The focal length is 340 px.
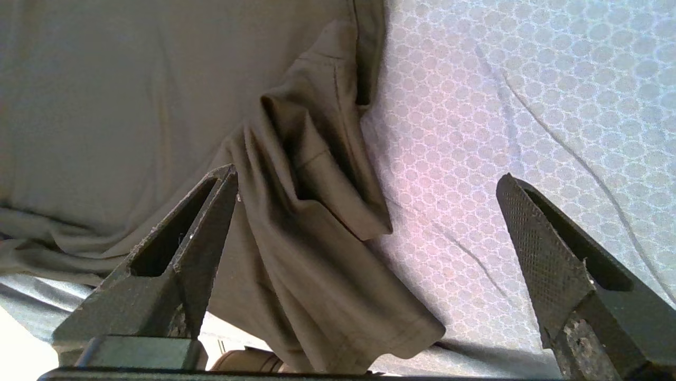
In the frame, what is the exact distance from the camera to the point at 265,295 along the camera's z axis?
0.24 m

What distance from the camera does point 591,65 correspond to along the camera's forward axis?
0.14 m

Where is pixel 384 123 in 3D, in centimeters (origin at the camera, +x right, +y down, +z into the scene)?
(2.6, -4.0, 19.8)

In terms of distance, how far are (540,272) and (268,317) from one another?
20.8 centimetres

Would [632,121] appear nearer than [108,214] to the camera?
Yes

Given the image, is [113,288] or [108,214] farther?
[108,214]

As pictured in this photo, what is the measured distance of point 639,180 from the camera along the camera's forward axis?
142 millimetres

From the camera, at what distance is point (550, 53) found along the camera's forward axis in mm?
152

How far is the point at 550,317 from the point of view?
0.275ft

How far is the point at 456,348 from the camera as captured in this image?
212 millimetres

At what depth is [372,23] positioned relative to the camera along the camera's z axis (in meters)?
0.19

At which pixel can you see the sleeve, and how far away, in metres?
[328, 254], 0.199 metres

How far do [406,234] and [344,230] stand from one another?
0.04 meters

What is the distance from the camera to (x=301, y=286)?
213 mm

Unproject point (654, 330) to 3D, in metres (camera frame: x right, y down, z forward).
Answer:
(0.057, 0.025, 0.061)

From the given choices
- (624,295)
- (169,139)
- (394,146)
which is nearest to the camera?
(624,295)

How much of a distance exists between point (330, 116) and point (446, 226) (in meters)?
0.09

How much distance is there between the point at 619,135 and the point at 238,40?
218 millimetres
